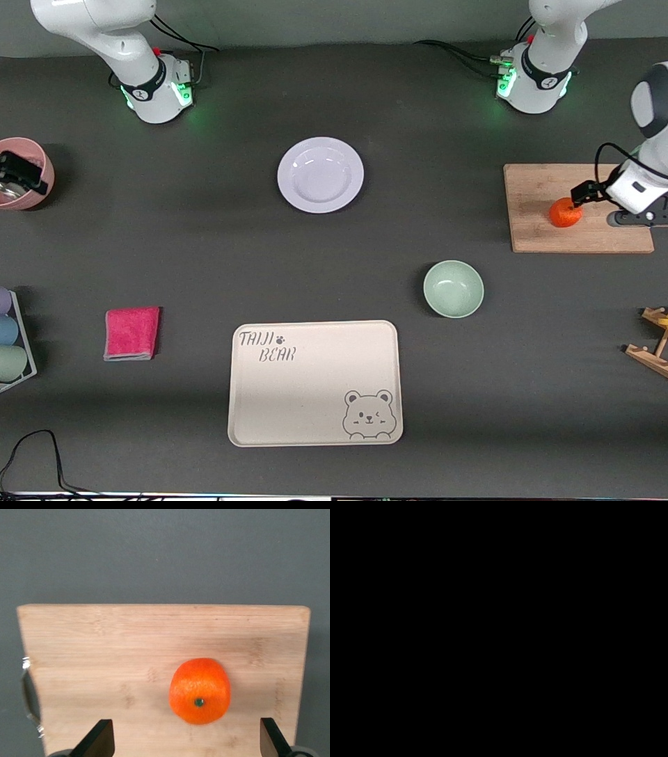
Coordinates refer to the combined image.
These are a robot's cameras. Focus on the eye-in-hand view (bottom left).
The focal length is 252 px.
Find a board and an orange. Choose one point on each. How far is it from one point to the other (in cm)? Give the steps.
Board: at (111, 650), depth ≈ 29.7 cm
Orange: at (200, 691), depth ≈ 25.0 cm
Difference across the image ≈ 11.3 cm
Depth difference = 29.7 − 25.0 = 4.7 cm
Total distance = √(difference across the image² + depth difference²) = √(11.3² + 4.7²) = 12.2 cm
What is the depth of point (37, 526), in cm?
27.2
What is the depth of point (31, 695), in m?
0.323
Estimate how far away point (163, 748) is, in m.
0.334
